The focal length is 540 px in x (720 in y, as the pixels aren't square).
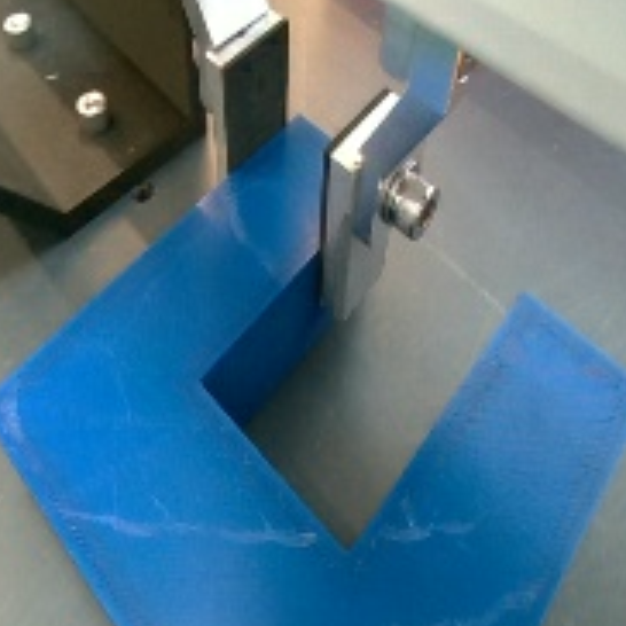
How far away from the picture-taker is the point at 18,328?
0.486 ft

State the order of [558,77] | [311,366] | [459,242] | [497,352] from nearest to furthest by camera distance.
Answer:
[558,77] → [497,352] → [311,366] → [459,242]

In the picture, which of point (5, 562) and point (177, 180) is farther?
point (177, 180)

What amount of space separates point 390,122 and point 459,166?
77 millimetres

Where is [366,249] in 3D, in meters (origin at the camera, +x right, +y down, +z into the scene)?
(0.013, -0.012, 0.138)

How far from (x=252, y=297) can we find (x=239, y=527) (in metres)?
0.045

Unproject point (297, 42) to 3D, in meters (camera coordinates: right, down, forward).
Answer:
(-0.007, -0.083, 0.223)

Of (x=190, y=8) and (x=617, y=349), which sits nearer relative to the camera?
(x=190, y=8)

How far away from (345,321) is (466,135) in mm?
81

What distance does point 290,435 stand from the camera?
14.0 centimetres

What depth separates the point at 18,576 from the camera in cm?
11.7

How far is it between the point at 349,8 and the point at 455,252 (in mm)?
109

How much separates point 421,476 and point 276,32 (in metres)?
0.092

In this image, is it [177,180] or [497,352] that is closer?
[497,352]

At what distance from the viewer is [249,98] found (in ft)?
0.483

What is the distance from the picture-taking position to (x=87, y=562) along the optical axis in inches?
4.02

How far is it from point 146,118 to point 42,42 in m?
0.055

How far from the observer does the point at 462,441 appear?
11.9 centimetres

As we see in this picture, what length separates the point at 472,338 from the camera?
160mm

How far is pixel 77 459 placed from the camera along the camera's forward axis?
0.112 meters

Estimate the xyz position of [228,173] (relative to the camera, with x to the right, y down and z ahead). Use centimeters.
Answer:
(-2.5, -3.1, 15.7)

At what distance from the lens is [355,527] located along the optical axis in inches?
5.13

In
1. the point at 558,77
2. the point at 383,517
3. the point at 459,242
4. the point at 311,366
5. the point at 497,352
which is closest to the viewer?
the point at 558,77
